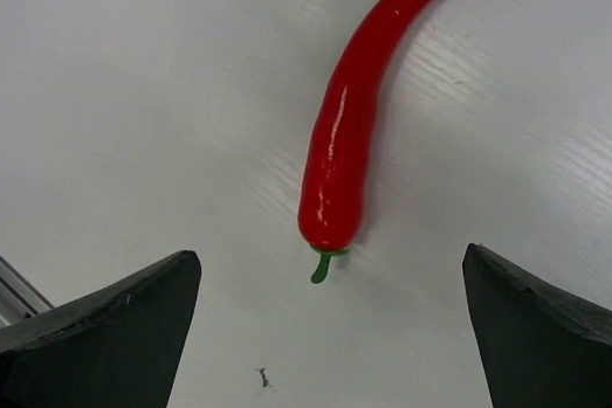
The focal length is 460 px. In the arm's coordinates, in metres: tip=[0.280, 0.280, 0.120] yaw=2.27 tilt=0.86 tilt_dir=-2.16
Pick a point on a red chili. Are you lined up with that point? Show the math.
Red chili: pixel (332, 199)
Going straight down, the gripper lands at: (390, 228)
Offset right in the image ≈ -0.021 m
Offset up in the image ≈ 0.016 m
Image right, in the arm's axes = (cos(yaw), sin(yaw)) = (cos(2.27), sin(2.27)) = (-0.644, 0.765)
Image up, in the arm's axes = (-sin(yaw), cos(yaw)) = (-0.765, -0.644)
Move = offset right · image right + offset up · image up = -0.021 · (-0.644, 0.765) + 0.016 · (-0.765, -0.644) = (0.001, -0.026) m
New position = tip + move = (0.280, 0.280) + (0.001, -0.026) = (0.281, 0.254) m
Distance to move = √(0.001² + (-0.026)²) = 0.026 m
Lined up (within 0.02 m)? 0.026 ≥ 0.02, so no
